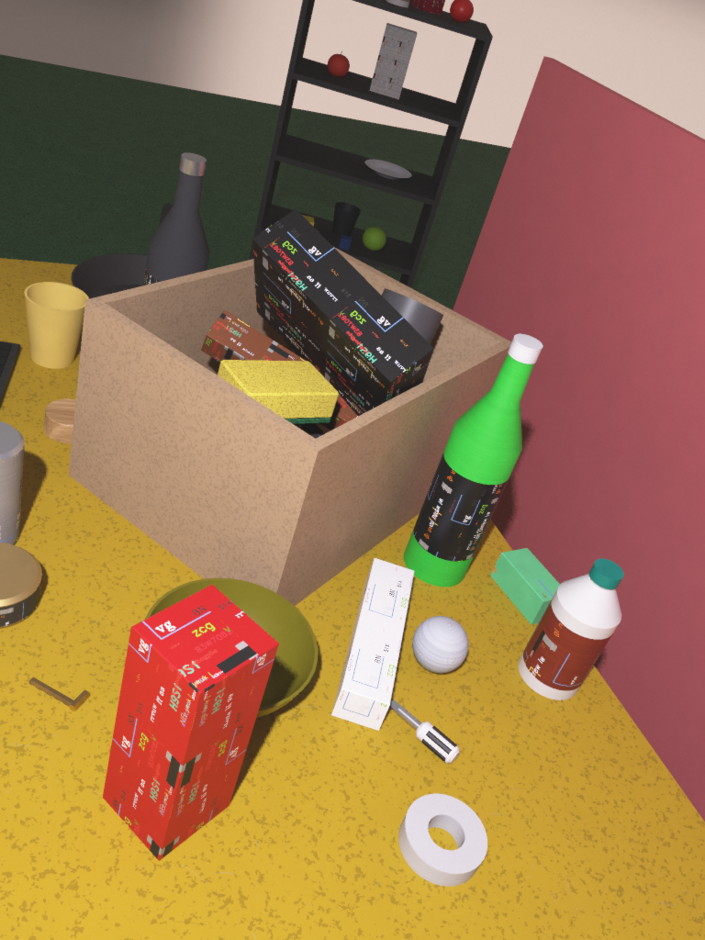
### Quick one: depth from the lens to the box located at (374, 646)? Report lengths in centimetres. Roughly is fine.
84

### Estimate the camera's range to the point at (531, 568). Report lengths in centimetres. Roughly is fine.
101

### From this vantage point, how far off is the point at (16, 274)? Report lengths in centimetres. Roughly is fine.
133

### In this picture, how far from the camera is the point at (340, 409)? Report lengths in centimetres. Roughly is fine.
97

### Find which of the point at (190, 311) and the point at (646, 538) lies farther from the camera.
point at (646, 538)

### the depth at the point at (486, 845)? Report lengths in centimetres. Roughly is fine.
72

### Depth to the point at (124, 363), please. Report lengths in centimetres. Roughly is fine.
86

